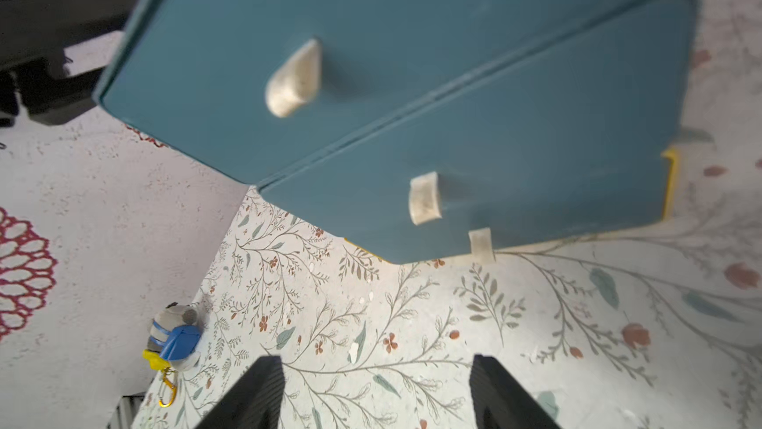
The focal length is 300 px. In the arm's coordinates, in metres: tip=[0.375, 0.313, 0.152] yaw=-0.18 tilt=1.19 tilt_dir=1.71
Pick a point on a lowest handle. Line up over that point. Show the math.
Lowest handle: pixel (481, 246)
Going straight down, the gripper lands at: (510, 403)
Offset right in the image ~ 0.016 m (as if seen from straight overhead; perspective puts the point's pixel left of the landing spot)
Offset up in the image ~ 0.076 m
Image right, in the arm's axes = (cos(yaw), sin(yaw)) = (cos(-0.18), sin(-0.18)) = (0.984, -0.179)
Image up, in the arm's axes = (-sin(yaw), cos(yaw)) = (0.179, 0.984)
Move = offset right * image right + offset up * image up = 0.016 * (0.984, -0.179) + 0.076 * (0.179, 0.984) = (0.029, 0.072) m
Goal = tip + move = (0.375, 0.313) + (0.029, 0.072) = (0.404, 0.385) m
Length of the move = sqrt(0.029**2 + 0.072**2) = 0.078 m
Lined up before moving (within 0.02 m)? 0.078 >= 0.02, so no
